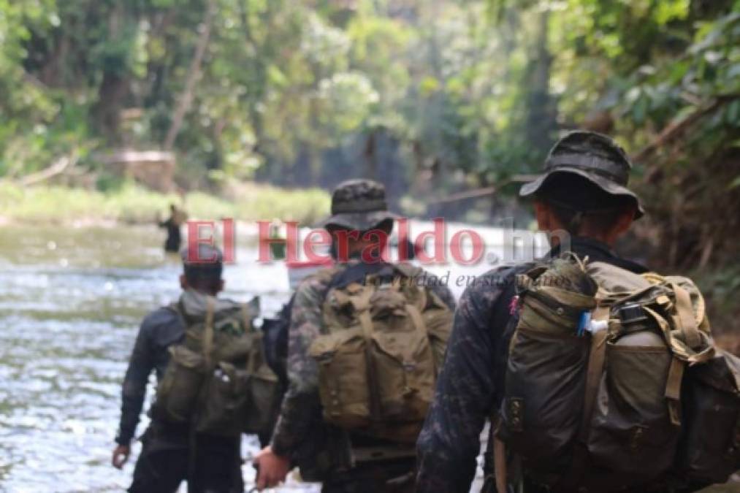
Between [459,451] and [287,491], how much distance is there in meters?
7.76

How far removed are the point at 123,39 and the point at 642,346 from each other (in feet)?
235

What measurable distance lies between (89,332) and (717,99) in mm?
10682

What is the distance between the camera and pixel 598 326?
13.1 ft

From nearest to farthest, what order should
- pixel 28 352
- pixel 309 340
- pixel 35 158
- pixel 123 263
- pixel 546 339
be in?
1. pixel 546 339
2. pixel 309 340
3. pixel 28 352
4. pixel 123 263
5. pixel 35 158

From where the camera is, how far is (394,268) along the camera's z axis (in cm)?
748

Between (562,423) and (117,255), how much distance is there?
121 feet

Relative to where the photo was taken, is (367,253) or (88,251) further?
(88,251)

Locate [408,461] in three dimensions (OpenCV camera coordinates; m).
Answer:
(0.14, 0.80, 7.27)

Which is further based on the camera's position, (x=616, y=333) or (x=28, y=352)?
(x=28, y=352)

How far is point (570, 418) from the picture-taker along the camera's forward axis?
13.1ft

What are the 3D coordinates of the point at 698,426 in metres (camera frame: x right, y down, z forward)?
(0.68, 0.37, 4.06)

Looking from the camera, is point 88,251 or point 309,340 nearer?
point 309,340

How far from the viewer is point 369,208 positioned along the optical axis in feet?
25.4

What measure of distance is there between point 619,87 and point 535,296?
44.7 ft

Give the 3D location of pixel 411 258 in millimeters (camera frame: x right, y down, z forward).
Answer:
(219, 62, 10344)

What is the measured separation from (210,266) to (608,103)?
25.0ft

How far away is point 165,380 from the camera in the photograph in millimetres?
8617

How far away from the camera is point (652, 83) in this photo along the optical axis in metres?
15.3

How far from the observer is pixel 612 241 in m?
4.77

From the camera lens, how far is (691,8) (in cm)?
2127

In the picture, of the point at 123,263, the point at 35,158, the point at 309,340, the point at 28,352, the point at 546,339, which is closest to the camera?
the point at 546,339

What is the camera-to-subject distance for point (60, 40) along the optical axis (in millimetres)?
76375
